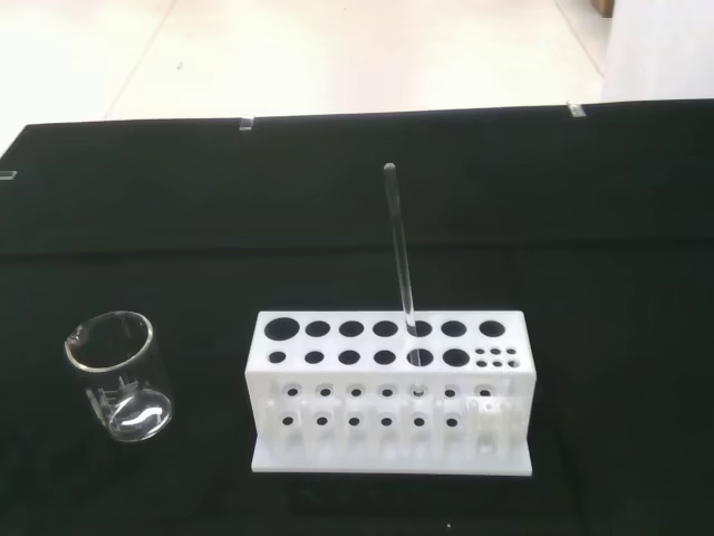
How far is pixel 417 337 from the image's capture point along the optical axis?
560 millimetres

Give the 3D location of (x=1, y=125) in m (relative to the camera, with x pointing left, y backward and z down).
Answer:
(1.280, -2.457, -0.512)

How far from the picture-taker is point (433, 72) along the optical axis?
265.4cm

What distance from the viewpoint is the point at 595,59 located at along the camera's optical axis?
2.668 m

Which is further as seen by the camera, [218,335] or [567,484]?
[218,335]

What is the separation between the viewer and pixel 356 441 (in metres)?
0.570

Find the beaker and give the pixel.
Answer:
(119, 375)

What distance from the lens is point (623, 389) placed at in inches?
24.46

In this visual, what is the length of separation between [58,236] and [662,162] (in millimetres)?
776

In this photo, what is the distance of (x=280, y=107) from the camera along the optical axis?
2495mm

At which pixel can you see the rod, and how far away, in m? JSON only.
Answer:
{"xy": [399, 248], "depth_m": 0.510}

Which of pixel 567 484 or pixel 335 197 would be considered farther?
pixel 335 197

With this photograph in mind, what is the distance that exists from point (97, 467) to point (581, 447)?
408 millimetres

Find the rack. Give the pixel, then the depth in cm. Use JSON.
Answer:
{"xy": [392, 391], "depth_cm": 54.5}

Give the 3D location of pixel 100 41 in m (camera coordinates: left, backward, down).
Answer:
(1.140, -3.026, -0.999)

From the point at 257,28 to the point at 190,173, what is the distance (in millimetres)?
2364

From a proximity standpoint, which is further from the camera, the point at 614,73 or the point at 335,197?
the point at 614,73

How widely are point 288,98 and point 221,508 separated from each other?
2169 mm

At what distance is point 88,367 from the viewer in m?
0.541

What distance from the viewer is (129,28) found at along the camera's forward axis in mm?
3131
